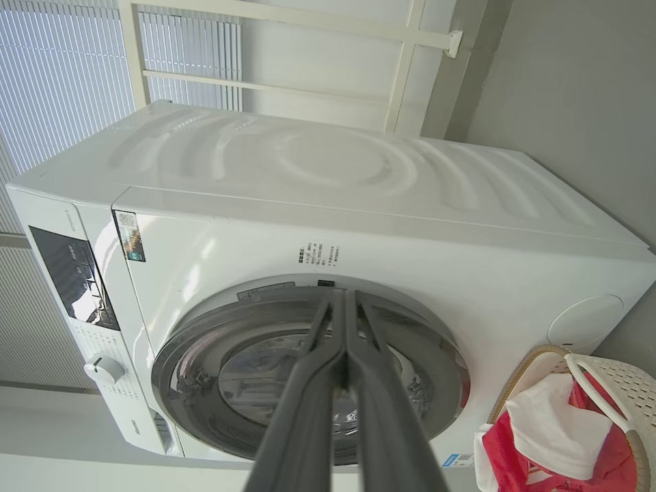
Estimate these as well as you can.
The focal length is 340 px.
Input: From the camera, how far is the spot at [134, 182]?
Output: The camera is 41.2 cm from the spot at [134, 182].
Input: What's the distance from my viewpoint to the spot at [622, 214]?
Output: Maybe 49.8 cm.
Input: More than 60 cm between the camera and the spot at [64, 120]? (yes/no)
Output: Yes
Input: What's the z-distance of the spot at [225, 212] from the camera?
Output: Approximately 38.2 cm.
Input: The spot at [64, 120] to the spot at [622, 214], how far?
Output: Just about 157.7 cm.
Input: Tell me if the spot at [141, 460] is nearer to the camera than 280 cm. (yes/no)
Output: Yes
